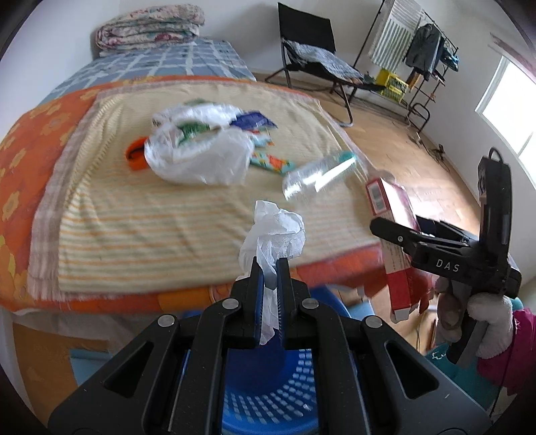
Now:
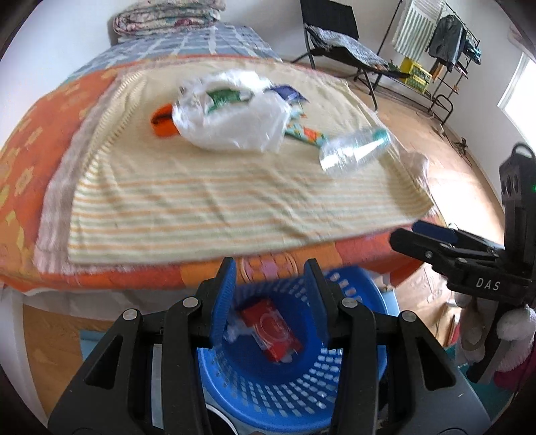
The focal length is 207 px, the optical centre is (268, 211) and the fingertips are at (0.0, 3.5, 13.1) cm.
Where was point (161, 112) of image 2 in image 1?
[135, 146]
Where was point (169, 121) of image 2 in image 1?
[142, 157]
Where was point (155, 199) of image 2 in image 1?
[133, 234]
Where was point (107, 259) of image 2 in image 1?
[94, 288]
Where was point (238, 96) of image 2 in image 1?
[207, 126]
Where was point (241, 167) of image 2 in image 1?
[209, 201]
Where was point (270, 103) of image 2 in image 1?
[233, 141]
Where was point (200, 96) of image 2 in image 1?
[170, 131]
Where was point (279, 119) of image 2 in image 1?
[242, 155]
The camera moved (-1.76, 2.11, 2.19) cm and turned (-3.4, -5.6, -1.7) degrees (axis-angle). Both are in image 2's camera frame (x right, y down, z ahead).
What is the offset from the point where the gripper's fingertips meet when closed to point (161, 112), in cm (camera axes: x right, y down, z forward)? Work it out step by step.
Same point in image 1: (135, 146)
Lens distortion: too large to triangulate
Depth by eye ≈ 23.1 cm
Right of the camera ≈ -14.7 cm
Down from the camera ≈ -13.5 cm
From the fingertips = (right, down, depth) - fingertips = (-14.7, -13.5, 23.1) - (0.0, 3.5, 13.1) = (-14.7, -17.0, 10.0) cm
Between the fingers? no
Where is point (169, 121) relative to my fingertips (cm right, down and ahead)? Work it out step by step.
Same point in image 1: (142, 157)
Lens distortion: too large to triangulate
Depth by eye ≈ 22.1 cm
Right of the camera ≈ -12.6 cm
Down from the camera ≈ -11.3 cm
From the fingertips = (right, down, depth) - fingertips = (-12.6, -11.3, 22.1) - (0.0, 3.5, 13.1) = (-12.6, -14.8, 9.0) cm
Between the fingers? no
